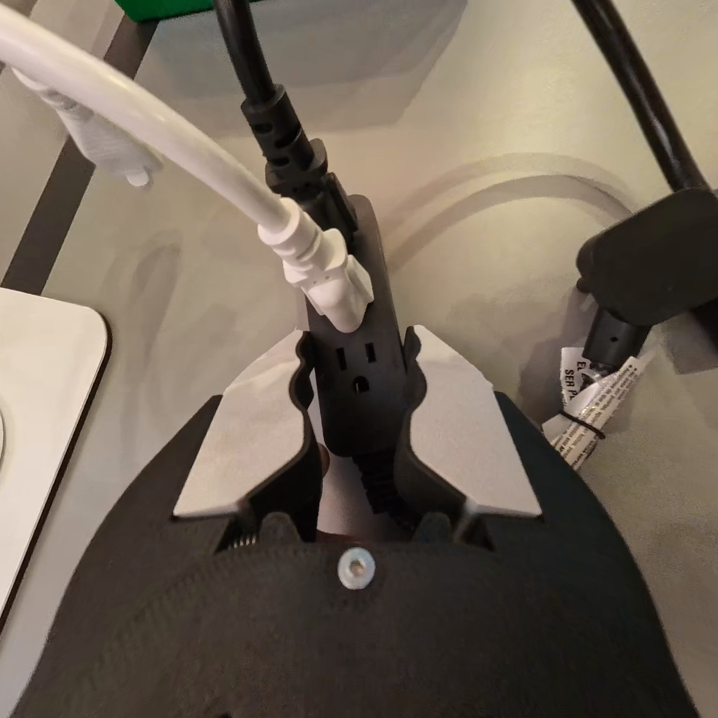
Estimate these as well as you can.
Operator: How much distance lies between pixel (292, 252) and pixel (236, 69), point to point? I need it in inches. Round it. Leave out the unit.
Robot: 2
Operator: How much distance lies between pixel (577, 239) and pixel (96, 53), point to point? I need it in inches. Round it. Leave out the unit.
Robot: 16
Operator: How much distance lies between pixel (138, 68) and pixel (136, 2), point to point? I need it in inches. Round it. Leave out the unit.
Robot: 2
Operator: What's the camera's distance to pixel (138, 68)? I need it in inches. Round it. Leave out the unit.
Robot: 10
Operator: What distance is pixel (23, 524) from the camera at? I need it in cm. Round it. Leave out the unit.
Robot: 17
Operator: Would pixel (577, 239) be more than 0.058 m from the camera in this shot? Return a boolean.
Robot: true
